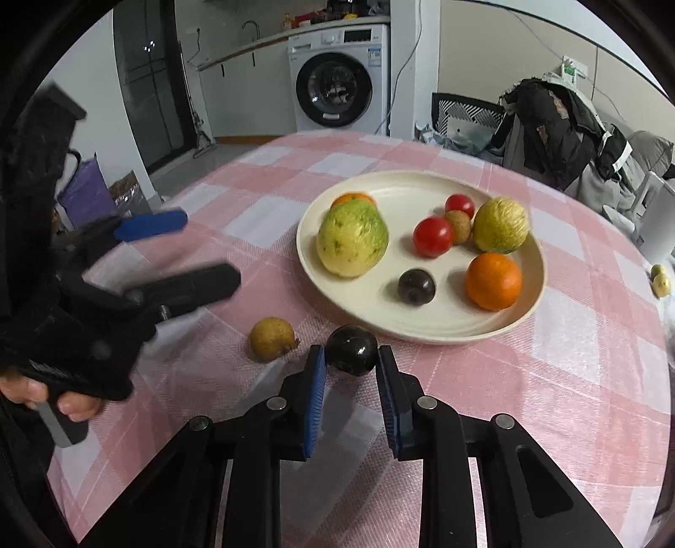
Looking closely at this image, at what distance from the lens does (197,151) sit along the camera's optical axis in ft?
6.143

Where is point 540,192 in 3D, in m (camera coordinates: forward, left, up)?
(0.290, -0.288, 0.150)

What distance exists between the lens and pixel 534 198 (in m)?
0.276

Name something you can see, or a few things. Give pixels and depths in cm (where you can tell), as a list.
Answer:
- cream plate (422, 333)
- small brown fruit (459, 226): 19.1 cm
- dark round plum (351, 350): 11.8 cm

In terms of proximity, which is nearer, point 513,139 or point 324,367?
point 324,367

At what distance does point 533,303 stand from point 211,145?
2.745m

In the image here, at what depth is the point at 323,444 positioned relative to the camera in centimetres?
11.8

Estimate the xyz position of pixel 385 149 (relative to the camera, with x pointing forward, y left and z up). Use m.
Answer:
(0.366, -0.059, 0.230)

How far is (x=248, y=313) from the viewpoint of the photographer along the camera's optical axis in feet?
0.568

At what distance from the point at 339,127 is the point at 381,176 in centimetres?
126.5

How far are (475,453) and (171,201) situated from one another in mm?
432

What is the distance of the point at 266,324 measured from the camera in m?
0.141

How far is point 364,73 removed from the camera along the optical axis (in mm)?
939

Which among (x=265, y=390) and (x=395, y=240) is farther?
(x=395, y=240)

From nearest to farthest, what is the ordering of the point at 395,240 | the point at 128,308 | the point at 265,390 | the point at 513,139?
the point at 128,308 → the point at 265,390 → the point at 395,240 → the point at 513,139

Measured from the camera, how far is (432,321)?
0.160 meters

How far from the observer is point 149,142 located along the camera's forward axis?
1413mm

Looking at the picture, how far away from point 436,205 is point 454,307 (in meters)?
0.125
